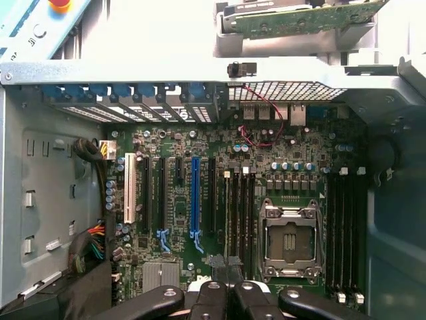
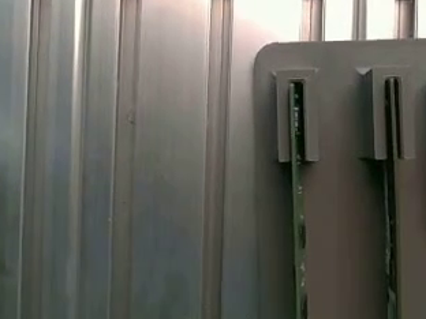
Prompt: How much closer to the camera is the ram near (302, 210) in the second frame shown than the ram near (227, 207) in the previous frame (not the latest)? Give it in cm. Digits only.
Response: 11.0

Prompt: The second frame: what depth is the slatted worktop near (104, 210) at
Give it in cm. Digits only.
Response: 24.0

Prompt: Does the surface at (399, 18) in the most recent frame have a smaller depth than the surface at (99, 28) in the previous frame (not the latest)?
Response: yes

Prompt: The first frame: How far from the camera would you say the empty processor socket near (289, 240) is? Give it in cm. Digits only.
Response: 31.9

